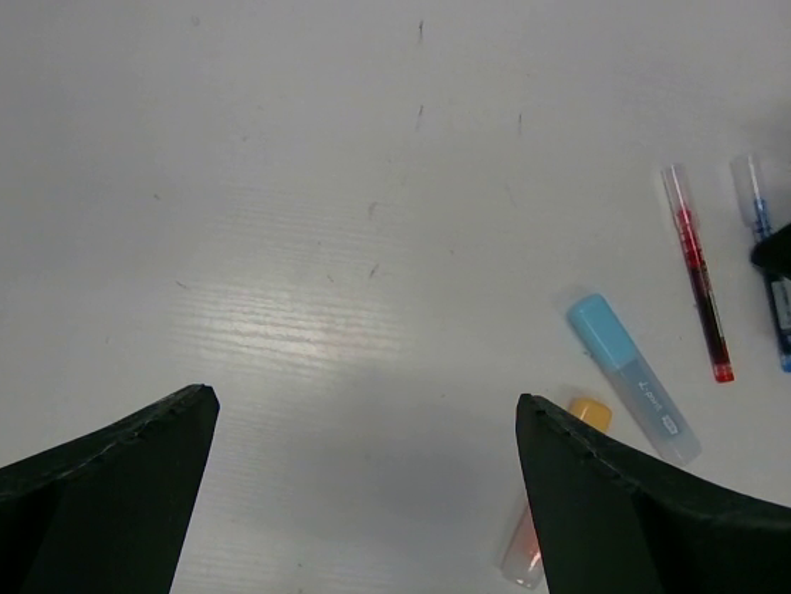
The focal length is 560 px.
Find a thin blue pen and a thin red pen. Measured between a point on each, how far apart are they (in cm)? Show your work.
Thin blue pen: pixel (746, 168), depth ~ 35.9 cm
Thin red pen: pixel (673, 175), depth ~ 35.5 cm
Difference across the image ~ 5.0 cm
Depth difference = 35.9 - 35.5 = 0.4 cm
Straight-line distance = sqrt(difference across the image**2 + depth difference**2) = sqrt(5.0**2 + 0.4**2) = 5.0 cm
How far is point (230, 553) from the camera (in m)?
0.33
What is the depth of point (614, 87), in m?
0.36
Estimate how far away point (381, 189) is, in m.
0.35
